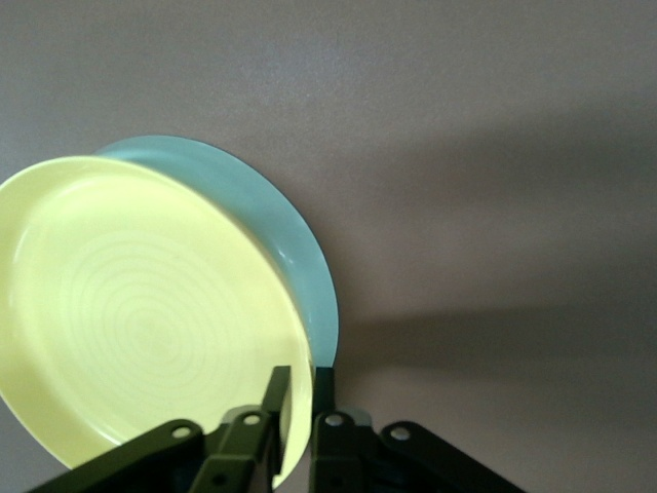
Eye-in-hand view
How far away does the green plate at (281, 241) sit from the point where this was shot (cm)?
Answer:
18.3 cm.
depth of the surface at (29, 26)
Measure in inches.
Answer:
7.7 in.
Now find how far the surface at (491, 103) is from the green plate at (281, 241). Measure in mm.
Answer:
105 mm.
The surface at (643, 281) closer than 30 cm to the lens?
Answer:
Yes.
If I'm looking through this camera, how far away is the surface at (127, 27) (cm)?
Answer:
18.3 cm.
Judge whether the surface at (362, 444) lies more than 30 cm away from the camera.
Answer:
No.
